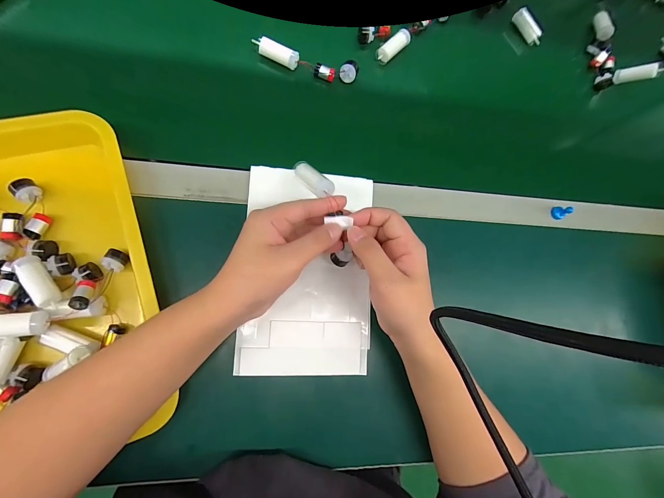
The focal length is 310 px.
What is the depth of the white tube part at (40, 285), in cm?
29.0
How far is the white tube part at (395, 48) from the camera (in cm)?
43.0
